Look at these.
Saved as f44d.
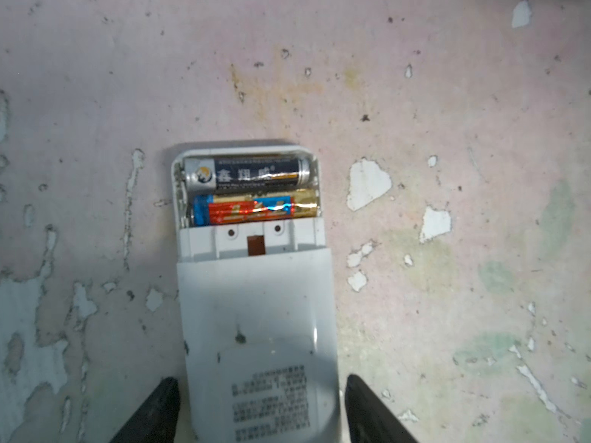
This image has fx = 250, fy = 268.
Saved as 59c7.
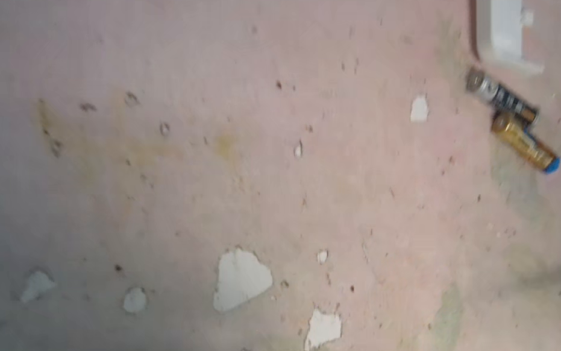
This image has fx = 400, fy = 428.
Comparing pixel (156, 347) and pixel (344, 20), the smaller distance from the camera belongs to pixel (156, 347).
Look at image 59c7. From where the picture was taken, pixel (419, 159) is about 0.171m away.
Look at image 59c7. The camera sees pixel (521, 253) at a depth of 0.190m.
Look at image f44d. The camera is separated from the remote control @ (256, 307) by 0.081m.
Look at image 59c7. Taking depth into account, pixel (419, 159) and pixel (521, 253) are 0.079m apart.
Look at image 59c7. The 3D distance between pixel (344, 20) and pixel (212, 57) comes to 0.054m.
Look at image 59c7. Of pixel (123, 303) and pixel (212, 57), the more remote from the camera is pixel (212, 57).
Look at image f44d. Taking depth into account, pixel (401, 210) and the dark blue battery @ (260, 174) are 0.064m apart.
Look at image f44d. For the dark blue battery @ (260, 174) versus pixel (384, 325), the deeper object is pixel (384, 325).
